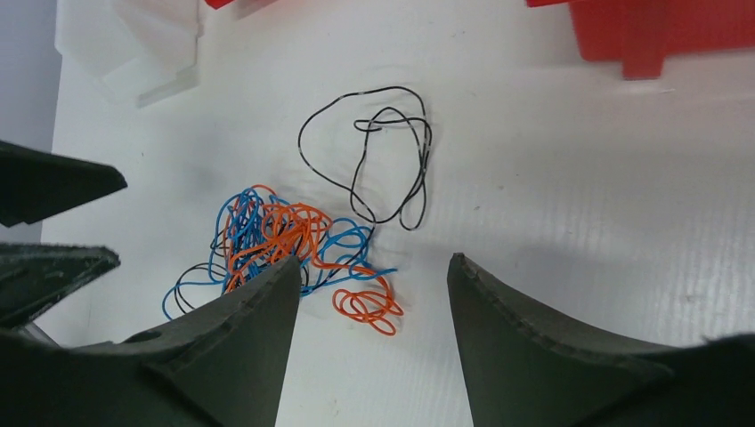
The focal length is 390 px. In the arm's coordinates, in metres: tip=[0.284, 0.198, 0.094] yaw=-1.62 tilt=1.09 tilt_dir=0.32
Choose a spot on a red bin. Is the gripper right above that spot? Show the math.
Red bin: pixel (630, 31)
Going straight down, the gripper lands at: (457, 259)
Gap right in the picture ≈ 0.087 m
Gap up in the picture ≈ 0.081 m
Picture right, in the arm's axes = (cos(yaw), sin(yaw)) = (cos(-1.62), sin(-1.62)) = (-0.049, -0.999)
Picture up, in the arm's axes = (-sin(yaw), cos(yaw)) = (0.999, -0.049)
Move = gap right × picture right + gap up × picture up = 0.087 × (-0.049, -0.999) + 0.081 × (0.999, -0.049) = (0.077, -0.091) m
New position = tip + move = (0.284, 0.198) + (0.077, -0.091) = (0.361, 0.107) m
Distance to move = √(0.077² + (-0.091)²) = 0.119 m
Lined up (within 0.02 m)? 0.119 ≥ 0.02, so no
